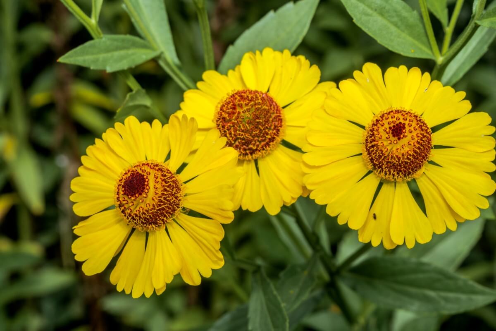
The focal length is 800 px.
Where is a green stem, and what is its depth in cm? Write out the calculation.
Position in the image: (326, 264)
Endpoints: (294, 203), (352, 323)
Span in the image = sqrt((352 - 294)**2 + (323 - 203)**2) = 133 px
Actual span ~ 4.4 cm
Distance = focal length * actual span / span in the image = 800 * 4.4 / 133 = 26.5 cm
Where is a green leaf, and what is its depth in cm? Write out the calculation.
Position in the image: (111, 53)
Endpoints: (58, 59), (158, 50)
Span in the image = sqrt((158 - 58)**2 + (59 - 50)**2) = 100 px
Actual span ~ 2.9 cm
Distance = focal length * actual span / span in the image = 800 * 2.9 / 100 = 23.2 cm
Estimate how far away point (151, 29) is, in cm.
25.9
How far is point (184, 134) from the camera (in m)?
0.218
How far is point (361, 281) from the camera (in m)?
0.263
